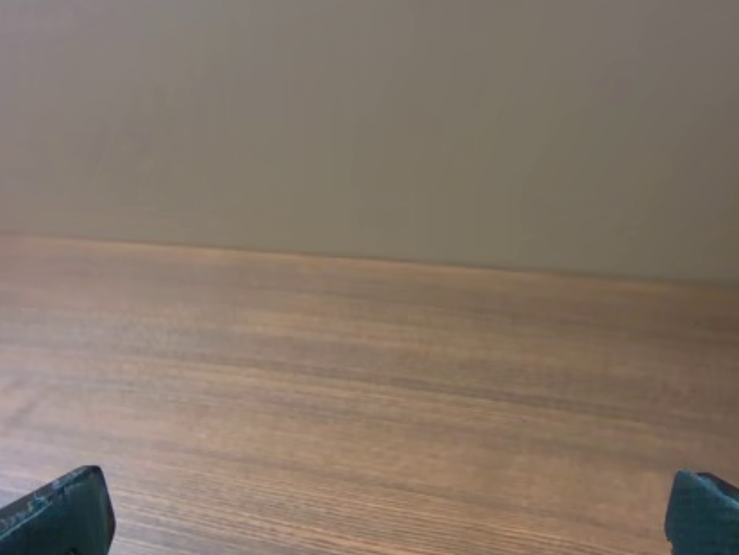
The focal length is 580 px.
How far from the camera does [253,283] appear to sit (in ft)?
2.006

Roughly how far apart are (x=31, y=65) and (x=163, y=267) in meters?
0.267

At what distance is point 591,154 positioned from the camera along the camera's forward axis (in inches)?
21.13

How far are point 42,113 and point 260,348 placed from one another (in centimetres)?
42.4

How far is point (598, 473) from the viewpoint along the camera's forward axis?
0.344 metres

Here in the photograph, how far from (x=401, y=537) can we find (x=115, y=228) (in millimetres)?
572

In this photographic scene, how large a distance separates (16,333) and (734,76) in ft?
2.201

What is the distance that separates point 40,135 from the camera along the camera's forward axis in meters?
0.703

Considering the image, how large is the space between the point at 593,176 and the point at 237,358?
0.367 metres

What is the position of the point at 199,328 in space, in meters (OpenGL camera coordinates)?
(-0.151, -0.046, -0.530)

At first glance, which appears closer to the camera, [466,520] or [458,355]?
[466,520]

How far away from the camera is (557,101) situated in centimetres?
52.5

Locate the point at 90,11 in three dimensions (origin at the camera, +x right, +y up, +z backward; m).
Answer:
(-0.287, 0.274, -0.615)

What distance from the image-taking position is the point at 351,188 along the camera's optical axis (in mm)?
621

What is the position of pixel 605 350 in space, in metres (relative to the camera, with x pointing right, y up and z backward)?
(0.195, -0.060, -0.466)

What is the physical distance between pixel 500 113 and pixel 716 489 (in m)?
0.505

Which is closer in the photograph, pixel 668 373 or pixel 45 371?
pixel 668 373

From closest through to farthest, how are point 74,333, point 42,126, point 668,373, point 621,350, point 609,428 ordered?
point 609,428, point 668,373, point 621,350, point 74,333, point 42,126

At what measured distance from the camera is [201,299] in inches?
22.93

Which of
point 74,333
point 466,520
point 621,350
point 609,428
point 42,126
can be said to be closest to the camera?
point 466,520

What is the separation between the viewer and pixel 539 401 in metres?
0.410

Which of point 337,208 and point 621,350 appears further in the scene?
point 337,208

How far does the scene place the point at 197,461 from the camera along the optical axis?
1.229 ft
